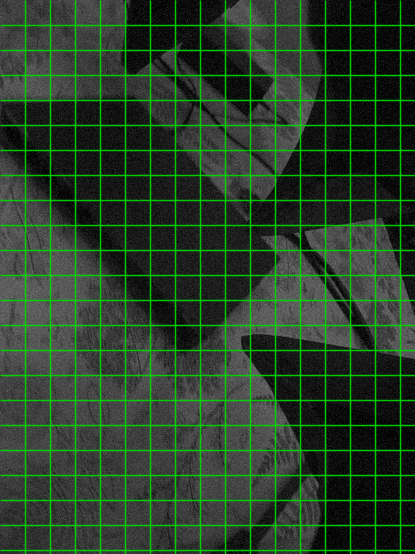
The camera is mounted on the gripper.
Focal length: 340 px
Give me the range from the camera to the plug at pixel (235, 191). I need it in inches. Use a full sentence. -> The camera sees the plug at pixel (235, 191) at a depth of 11.8 in.
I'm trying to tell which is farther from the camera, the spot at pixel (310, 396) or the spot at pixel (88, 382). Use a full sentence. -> Depth comparison of the spot at pixel (310, 396) and the spot at pixel (88, 382): the farther is the spot at pixel (88, 382).
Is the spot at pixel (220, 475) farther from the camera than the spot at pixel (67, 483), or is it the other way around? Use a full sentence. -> Seen from the camera, of the spot at pixel (220, 475) and the spot at pixel (67, 483) the further one is the spot at pixel (220, 475).
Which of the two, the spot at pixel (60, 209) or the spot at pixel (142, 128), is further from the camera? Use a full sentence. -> Checking the spot at pixel (60, 209) against the spot at pixel (142, 128), the farther from the camera turns out to be the spot at pixel (142, 128).
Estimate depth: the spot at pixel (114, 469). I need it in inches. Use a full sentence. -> The spot at pixel (114, 469) appears at a camera distance of 5.4 in.
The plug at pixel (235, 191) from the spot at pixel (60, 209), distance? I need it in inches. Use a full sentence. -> Taking depth into account, the plug at pixel (235, 191) and the spot at pixel (60, 209) are 6.4 in apart.
